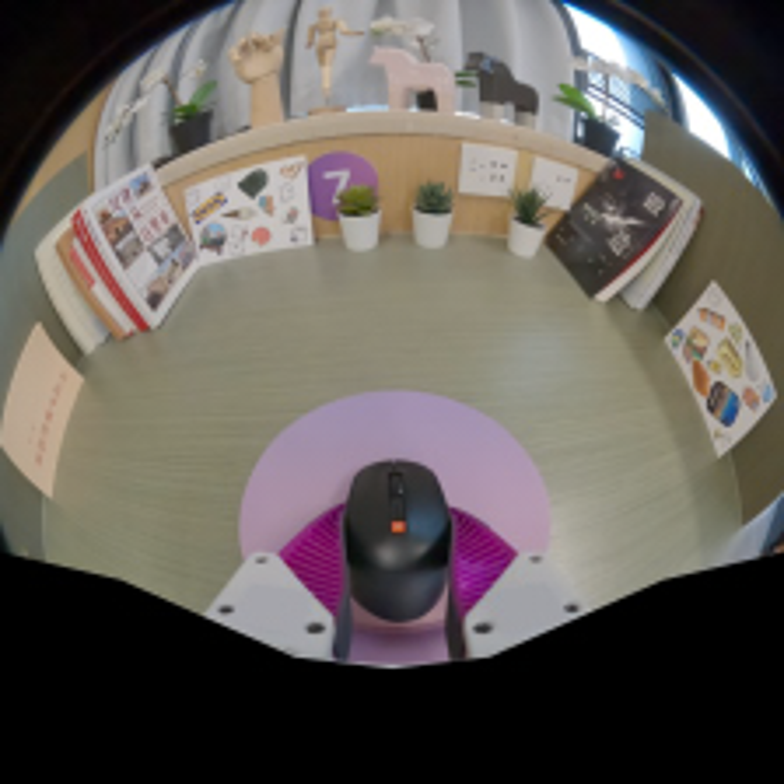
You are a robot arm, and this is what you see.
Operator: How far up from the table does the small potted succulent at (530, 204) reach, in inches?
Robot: approx. 4.0 inches
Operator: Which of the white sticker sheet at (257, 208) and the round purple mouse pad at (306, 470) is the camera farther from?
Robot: the white sticker sheet
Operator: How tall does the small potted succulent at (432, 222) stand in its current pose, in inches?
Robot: approx. 3.8 inches
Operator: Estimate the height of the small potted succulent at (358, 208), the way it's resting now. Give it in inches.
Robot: approx. 3.5 inches
